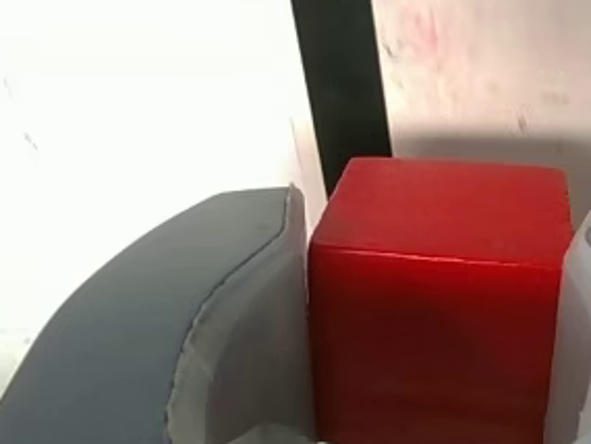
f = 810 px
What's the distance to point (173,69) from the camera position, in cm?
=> 20.0 cm
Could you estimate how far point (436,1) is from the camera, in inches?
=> 7.1 in
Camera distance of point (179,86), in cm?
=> 20.2 cm
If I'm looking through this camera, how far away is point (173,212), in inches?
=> 8.6 in
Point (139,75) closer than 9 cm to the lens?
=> no
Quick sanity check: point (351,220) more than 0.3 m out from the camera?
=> no
